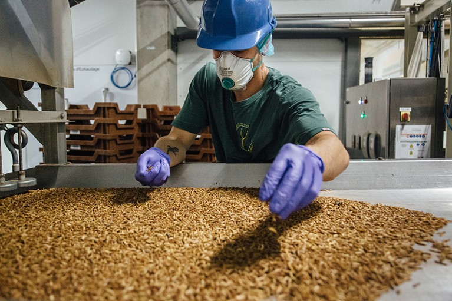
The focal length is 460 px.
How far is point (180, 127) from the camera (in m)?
1.742
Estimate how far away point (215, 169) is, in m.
1.571
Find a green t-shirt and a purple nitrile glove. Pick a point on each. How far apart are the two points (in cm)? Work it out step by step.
Green t-shirt: at (251, 116), depth ≈ 162.6 cm
Purple nitrile glove: at (292, 179), depth ≈ 113.1 cm
Gap in the image plane ≈ 20.7 cm
Depth gap = 162.6 - 113.1 = 49.5 cm
Distance = √(gap in the image plane² + depth gap²) = √(20.7² + 49.5²) = 53.7 cm
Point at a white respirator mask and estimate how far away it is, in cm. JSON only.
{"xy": [240, 66], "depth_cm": 151.7}
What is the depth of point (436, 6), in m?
2.427
